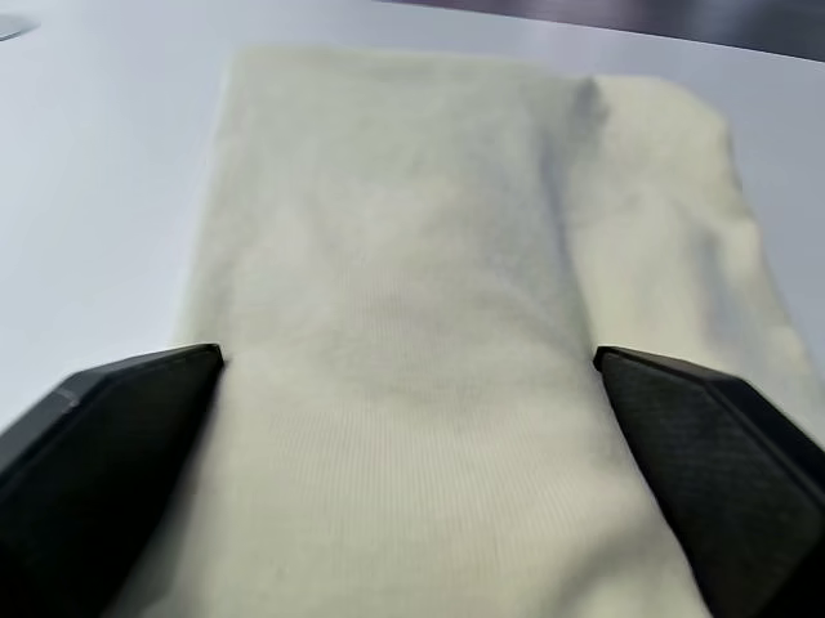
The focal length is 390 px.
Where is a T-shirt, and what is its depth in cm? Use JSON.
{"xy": [400, 259], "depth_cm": 10.3}
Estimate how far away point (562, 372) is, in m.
0.088
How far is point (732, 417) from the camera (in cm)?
5.9
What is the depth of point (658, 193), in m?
0.146
